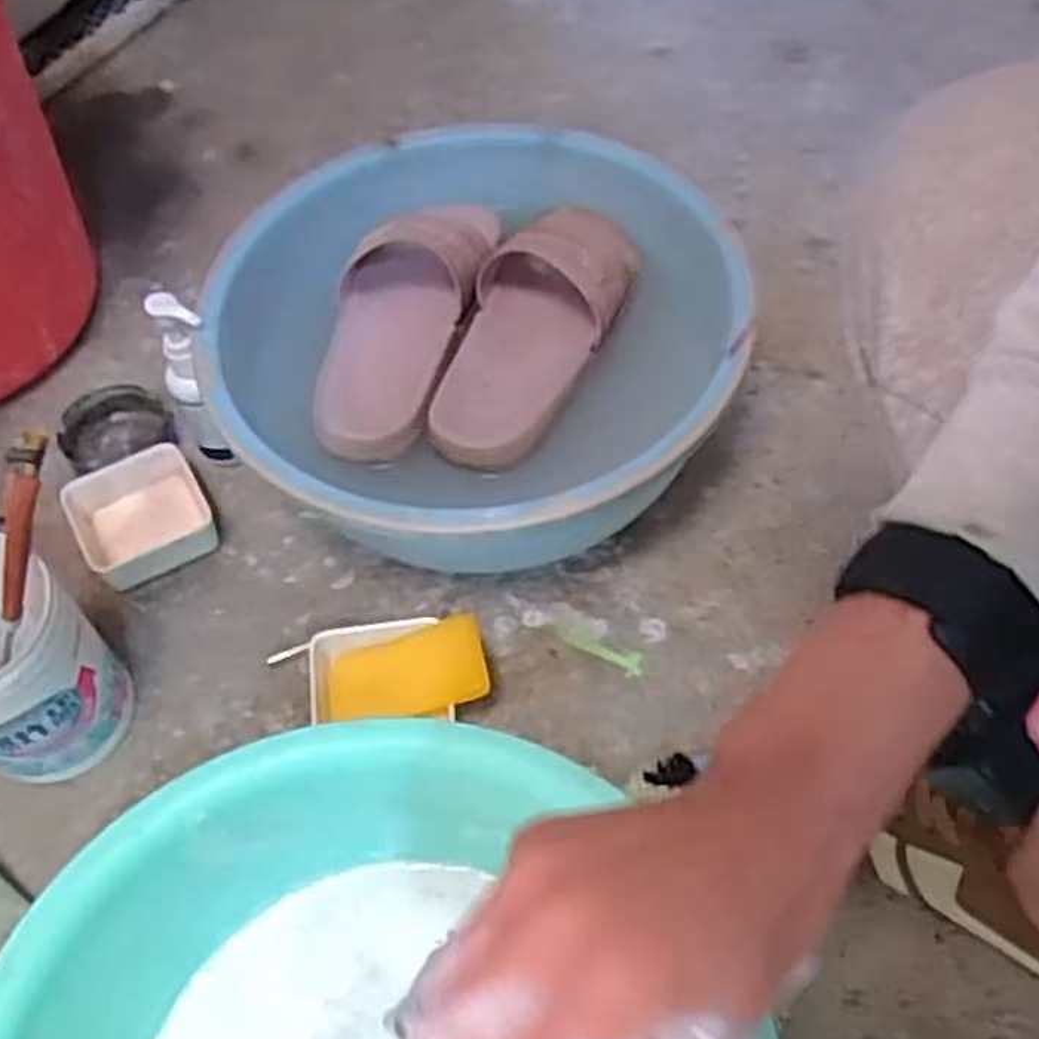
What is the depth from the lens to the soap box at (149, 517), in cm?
77.6
